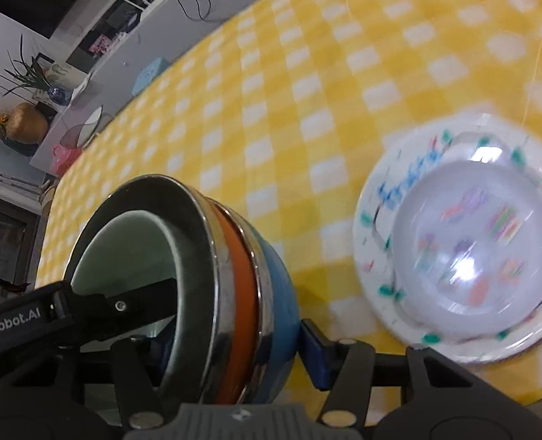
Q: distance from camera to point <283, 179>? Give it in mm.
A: Approx. 283 mm.
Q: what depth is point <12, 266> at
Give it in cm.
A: Approx. 228.2 cm.
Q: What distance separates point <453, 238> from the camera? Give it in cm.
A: Approx. 16.8 cm.
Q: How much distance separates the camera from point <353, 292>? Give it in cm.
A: Approx. 21.0 cm.
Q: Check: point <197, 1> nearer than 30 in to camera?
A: No.
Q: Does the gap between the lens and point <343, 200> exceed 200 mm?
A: Yes.
